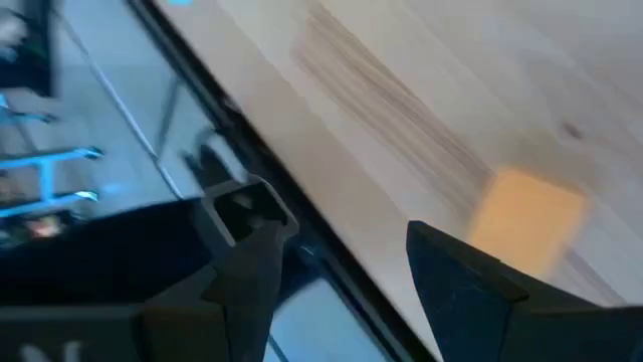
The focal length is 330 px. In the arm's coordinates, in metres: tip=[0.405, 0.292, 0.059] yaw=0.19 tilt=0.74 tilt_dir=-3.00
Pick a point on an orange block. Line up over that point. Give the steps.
Orange block: at (522, 218)
Where the gripper would land: (436, 189)
Gap right in the image ≈ 0.037 m
Gap up in the image ≈ -0.003 m
Image right, in the arm's axes = (cos(yaw), sin(yaw)) = (cos(0.19), sin(0.19)) = (0.982, 0.189)
Image up, in the arm's axes = (-sin(yaw), cos(yaw)) = (-0.189, 0.982)
Move = gap right * image right + gap up * image up = 0.037 * (0.982, 0.189) + (-0.003) * (-0.189, 0.982) = (0.037, 0.004) m
New position = tip + move = (0.405, 0.292) + (0.037, 0.004) = (0.442, 0.296) m
Length of the move = sqrt(0.037^2 + 0.004^2) = 0.037 m
Lined up to begin with (within 0.02 m)? 0.037 >= 0.02, so no
